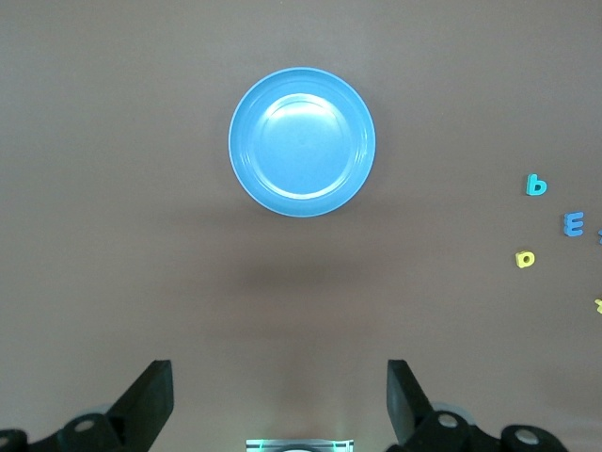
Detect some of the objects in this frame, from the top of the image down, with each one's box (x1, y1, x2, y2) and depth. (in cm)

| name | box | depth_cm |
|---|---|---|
| blue plate | [229, 68, 375, 218] | 50.6 |
| blue letter | [526, 173, 547, 196] | 52.9 |
| blue letter | [563, 212, 584, 237] | 54.3 |
| yellow letter | [515, 250, 535, 268] | 56.1 |

